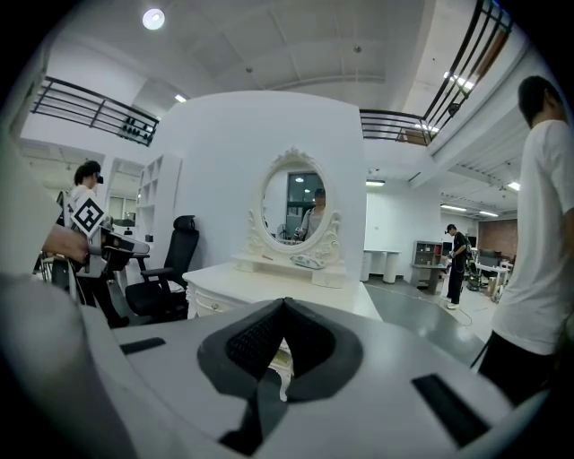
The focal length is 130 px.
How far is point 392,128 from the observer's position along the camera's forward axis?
1854 mm

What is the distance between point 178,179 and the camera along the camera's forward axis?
4.251 feet

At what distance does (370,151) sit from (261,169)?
7.401ft

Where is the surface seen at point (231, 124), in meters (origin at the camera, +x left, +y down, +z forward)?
(0.511, -1.012, 1.019)

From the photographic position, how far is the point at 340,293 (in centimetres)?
59.3

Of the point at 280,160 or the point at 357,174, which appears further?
the point at 280,160

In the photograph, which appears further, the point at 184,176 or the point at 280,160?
the point at 184,176

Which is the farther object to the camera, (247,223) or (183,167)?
(183,167)

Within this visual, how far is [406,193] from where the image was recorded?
2734 mm

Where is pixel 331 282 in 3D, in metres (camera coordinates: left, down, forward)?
(-0.229, 0.259, 0.656)

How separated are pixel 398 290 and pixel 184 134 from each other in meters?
4.65

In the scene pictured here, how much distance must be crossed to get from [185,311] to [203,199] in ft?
3.82

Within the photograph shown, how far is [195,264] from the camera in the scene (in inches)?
46.12

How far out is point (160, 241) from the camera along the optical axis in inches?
46.48

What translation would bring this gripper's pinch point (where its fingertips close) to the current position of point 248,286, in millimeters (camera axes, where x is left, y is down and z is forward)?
(179, 213, 524)

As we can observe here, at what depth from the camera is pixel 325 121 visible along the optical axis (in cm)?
77.2

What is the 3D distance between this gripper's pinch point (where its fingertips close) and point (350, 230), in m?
0.74

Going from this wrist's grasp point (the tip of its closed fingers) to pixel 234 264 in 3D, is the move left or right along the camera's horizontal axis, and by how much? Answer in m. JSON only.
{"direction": "left", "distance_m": 0.342}

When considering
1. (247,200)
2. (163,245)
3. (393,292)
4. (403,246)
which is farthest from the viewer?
(403,246)

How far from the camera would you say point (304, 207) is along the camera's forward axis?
2.767ft

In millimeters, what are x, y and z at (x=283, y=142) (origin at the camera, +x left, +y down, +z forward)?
(20, -631, 855)

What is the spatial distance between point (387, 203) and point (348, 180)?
3.11 meters

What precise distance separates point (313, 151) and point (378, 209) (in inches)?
121.33

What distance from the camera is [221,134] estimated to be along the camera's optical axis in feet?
3.48

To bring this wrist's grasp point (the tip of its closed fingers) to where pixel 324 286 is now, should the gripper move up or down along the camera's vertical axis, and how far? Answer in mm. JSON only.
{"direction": "down", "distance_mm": 229}

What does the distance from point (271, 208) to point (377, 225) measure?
10.480ft

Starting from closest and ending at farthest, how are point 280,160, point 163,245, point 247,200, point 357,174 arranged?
1. point 357,174
2. point 280,160
3. point 247,200
4. point 163,245
